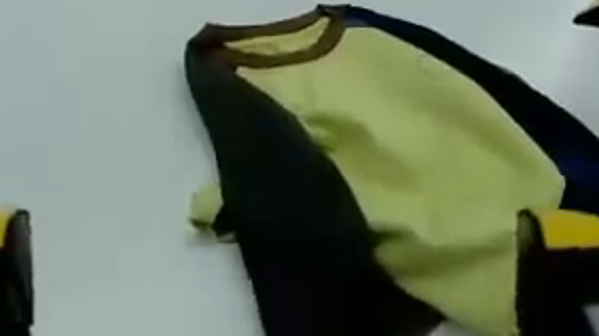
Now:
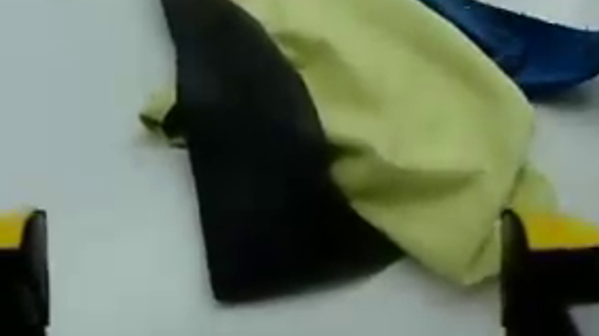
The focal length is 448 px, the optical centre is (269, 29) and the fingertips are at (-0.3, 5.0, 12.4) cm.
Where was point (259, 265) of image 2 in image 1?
out of view
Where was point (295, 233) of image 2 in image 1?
[345, 313]
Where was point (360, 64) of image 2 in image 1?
[392, 141]
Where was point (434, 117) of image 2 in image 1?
[468, 190]
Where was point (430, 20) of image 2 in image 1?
[457, 83]
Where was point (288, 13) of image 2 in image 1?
[317, 92]
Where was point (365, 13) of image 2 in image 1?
[392, 83]
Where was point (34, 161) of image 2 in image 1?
[79, 252]
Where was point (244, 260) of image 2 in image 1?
out of view
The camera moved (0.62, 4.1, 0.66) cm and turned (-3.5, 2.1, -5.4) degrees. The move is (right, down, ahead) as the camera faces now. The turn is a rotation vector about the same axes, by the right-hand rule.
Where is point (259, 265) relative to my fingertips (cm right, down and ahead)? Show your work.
Same point in image 1: out of view, so can't triangulate
Estimated depth ≈ 18.1 cm
Right of the camera ≈ -0.5 cm
Down from the camera ≈ 10.6 cm
Offset = (right, down, depth) - fingertips = (-0.5, 10.6, 18.1) - (-0.3, 5.0, 12.4) = (-0.2, 5.6, 5.7) cm
If I closed now, would that point be between the fingertips? no
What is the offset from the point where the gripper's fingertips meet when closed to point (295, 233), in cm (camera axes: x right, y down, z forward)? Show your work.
Same point in image 1: (345, 313)
Lens distortion: too large to triangulate
Estimated depth ≈ 18.9 cm
Right of the camera ≈ 1.2 cm
Down from the camera ≈ 9.3 cm
Offset = (right, down, depth) - fingertips = (1.2, 9.3, 18.9) - (-0.3, 5.0, 12.4) = (1.5, 4.3, 6.5) cm
If I closed now, would that point be between the fingertips? no
